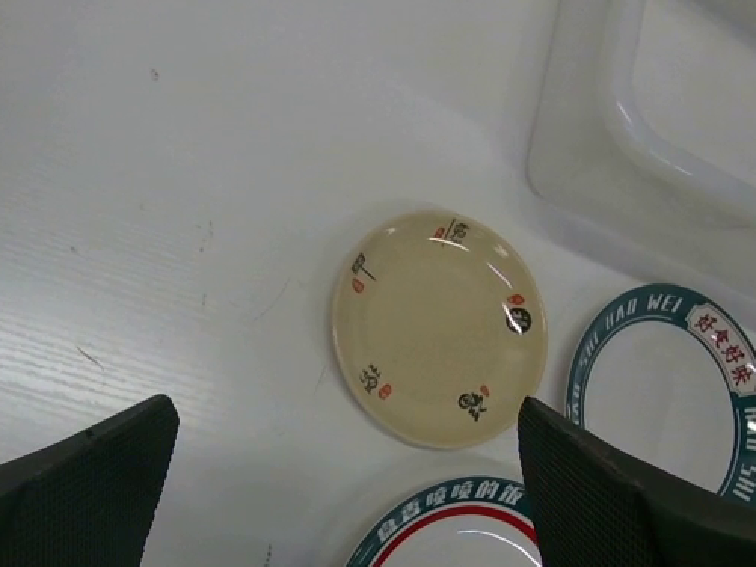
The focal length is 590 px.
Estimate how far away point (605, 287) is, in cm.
44.3
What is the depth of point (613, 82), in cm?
31.5
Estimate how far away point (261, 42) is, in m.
0.37
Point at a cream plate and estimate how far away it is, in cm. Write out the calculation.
Pixel: (438, 312)
Edges: (439, 211), (439, 447)
Apparent size = 447 - 211 = 236 px
Physical size ≈ 15.1 cm
Depth = focal length · physical size / apparent size = 590 · 15.1 / 236 = 37.8 cm
